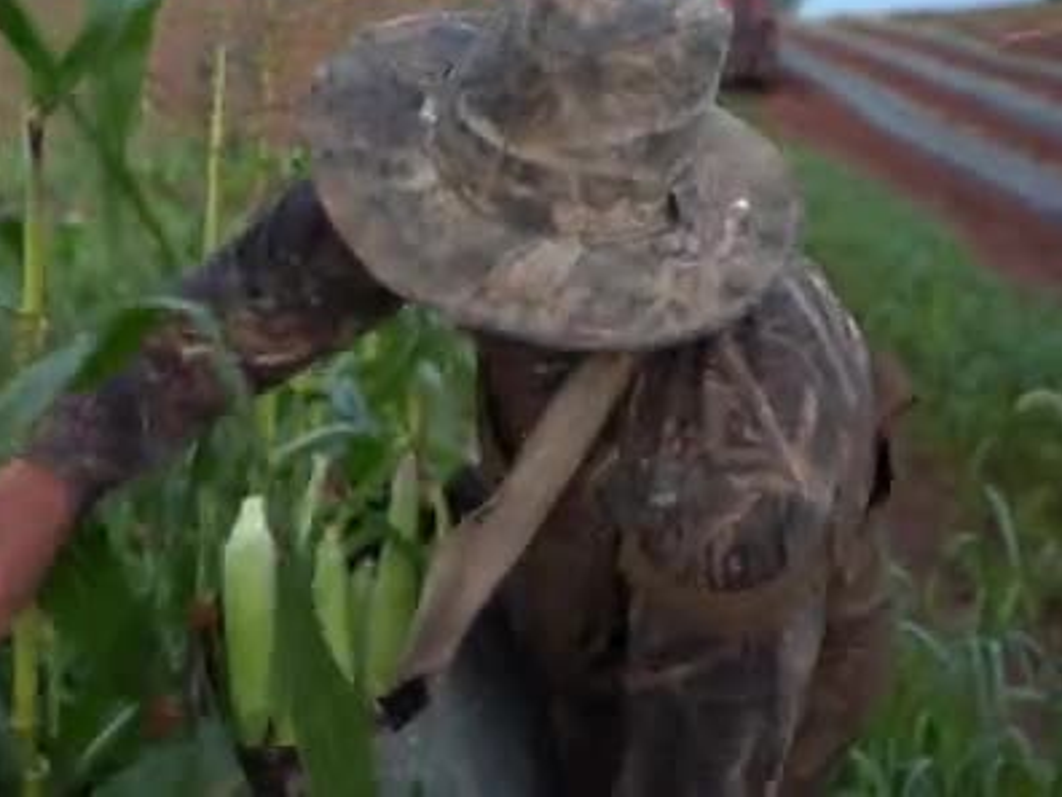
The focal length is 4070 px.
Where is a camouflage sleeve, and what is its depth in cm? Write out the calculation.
Position in the image: (181, 368)
Opposite edges: (54, 473), (344, 245)
Size in the image = sqrt((344 - 54)**2 + (473 - 245)**2) = 369 px
Physical size ~ 28.8 cm
Distance = focal length * physical size / size in the image = 4070 * 28.8 / 369 = 317.7 cm
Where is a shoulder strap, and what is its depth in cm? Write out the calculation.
Position in the image: (510, 516)
Opposite edges: (395, 691), (618, 355)
Size in the image = sqrt((618 - 395)**2 + (691 - 355)**2) = 403 px
Physical size ~ 29.9 cm
Distance = focal length * physical size / size in the image = 4070 * 29.9 / 403 = 302.0 cm
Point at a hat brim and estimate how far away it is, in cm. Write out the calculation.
Position in the image: (513, 256)
Opposite edges: (304, 138), (771, 283)
Size in the image = sqrt((771 - 304)**2 + (283 - 138)**2) = 489 px
Physical size ~ 35.3 cm
Distance = focal length * physical size / size in the image = 4070 * 35.3 / 489 = 293.8 cm
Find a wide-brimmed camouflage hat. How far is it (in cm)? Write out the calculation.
Position in the image: (556, 159)
Opposite edges: (309, 105), (797, 207)
Size in the image = sqrt((797 - 309)**2 + (207 - 105)**2) = 499 px
Physical size ~ 35.7 cm
Distance = focal length * physical size / size in the image = 4070 * 35.7 / 499 = 291.2 cm
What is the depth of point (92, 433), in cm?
305.8
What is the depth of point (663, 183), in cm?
290.8
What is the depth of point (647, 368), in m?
2.98
